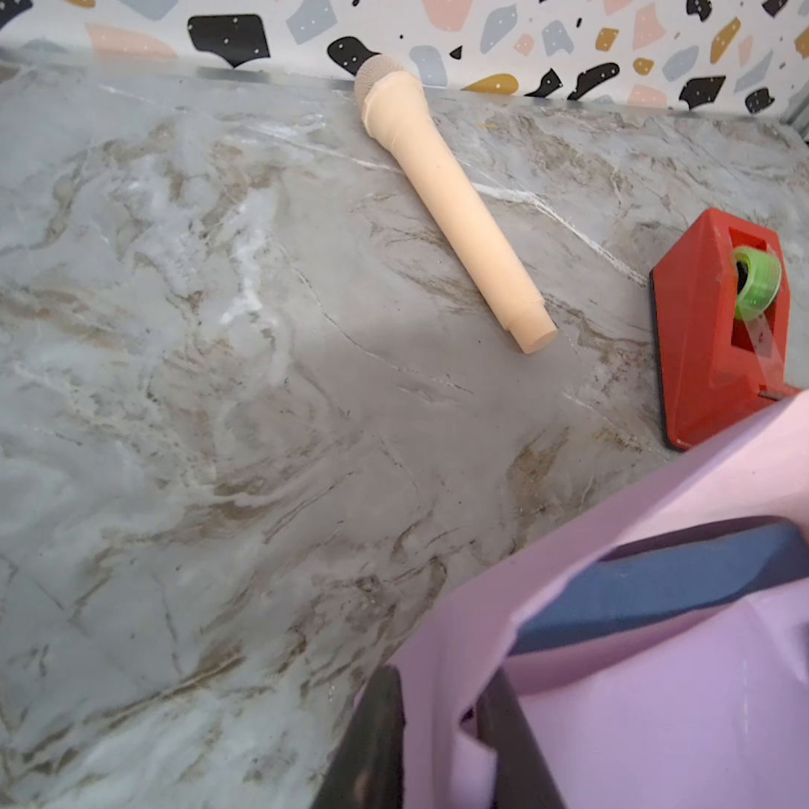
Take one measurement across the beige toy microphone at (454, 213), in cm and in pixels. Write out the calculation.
Actual span ~ 23.0 cm
Endpoints: (367, 61), (533, 352)
Apparent span = sqrt((533 - 367)**2 + (352 - 61)**2) = 335 px
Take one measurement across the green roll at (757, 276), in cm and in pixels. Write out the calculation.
Actual span ~ 4.0 cm
Endpoints: (757, 249), (759, 316)
Apparent span = sqrt((759 - 757)**2 + (316 - 249)**2) = 67 px
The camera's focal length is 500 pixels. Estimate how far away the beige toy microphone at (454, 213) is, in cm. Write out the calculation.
Distance = focal length * actual span / apparent span = 500 * 23.0 / 335 = 34.3 cm
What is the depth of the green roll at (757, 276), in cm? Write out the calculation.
Distance = focal length * actual span / apparent span = 500 * 4.0 / 67 = 29.9 cm
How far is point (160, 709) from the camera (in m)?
0.199
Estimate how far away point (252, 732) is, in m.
0.204
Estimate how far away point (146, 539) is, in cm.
22.4
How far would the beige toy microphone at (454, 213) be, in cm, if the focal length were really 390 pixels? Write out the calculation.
Distance = focal length * actual span / apparent span = 390 * 23.0 / 335 = 26.8 cm
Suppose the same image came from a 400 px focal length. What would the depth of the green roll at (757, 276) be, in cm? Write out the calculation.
Distance = focal length * actual span / apparent span = 400 * 4.0 / 67 = 23.9 cm
